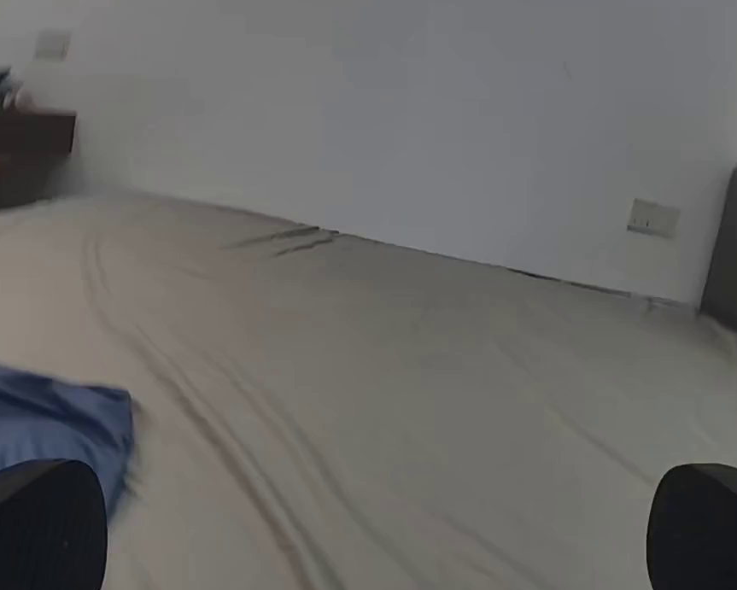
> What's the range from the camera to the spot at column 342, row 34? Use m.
1.28 meters
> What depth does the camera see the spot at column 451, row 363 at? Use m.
0.72 meters
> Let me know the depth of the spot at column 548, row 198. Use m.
1.36 meters
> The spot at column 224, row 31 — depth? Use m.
1.31 meters
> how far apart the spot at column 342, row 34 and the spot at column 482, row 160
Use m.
0.56 meters
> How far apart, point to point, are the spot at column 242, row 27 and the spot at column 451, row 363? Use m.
1.20 meters
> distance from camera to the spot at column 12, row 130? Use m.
1.18 meters
